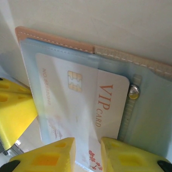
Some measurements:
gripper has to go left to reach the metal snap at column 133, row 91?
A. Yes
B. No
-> B.
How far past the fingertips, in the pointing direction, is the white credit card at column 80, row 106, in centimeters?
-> 0.6 cm
